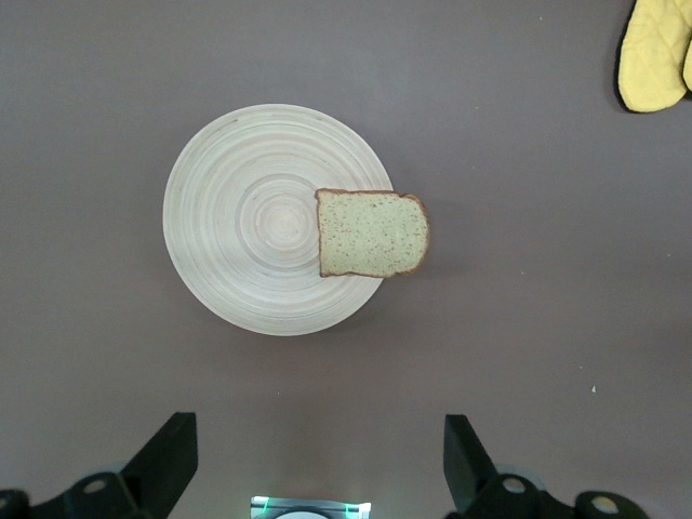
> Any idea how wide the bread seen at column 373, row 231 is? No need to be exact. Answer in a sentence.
Width-wise, the bread seen at column 373, row 231 comes in at 0.14 m.
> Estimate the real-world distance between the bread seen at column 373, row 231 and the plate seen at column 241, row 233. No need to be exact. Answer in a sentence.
The estimated distance from the plate seen at column 241, row 233 to the bread seen at column 373, row 231 is 0.18 m.
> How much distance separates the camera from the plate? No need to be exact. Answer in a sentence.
The camera is separated from the plate by 0.56 m.
